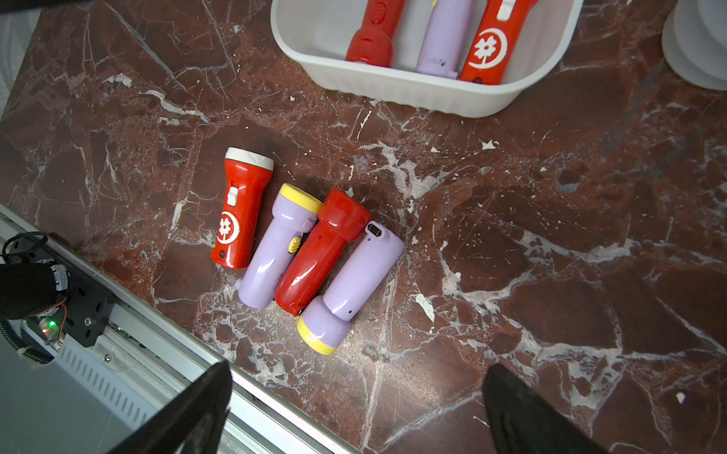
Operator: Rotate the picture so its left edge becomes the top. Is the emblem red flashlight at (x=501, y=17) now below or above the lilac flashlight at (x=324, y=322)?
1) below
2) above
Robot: 1
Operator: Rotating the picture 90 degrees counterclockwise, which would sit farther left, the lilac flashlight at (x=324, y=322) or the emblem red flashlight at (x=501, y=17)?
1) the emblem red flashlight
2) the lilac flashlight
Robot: 1
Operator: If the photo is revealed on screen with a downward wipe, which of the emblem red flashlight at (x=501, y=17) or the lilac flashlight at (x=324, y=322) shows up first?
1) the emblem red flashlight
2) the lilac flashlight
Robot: 1
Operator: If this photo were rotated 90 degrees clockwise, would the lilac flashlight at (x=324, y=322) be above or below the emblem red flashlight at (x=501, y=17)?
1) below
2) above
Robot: 2
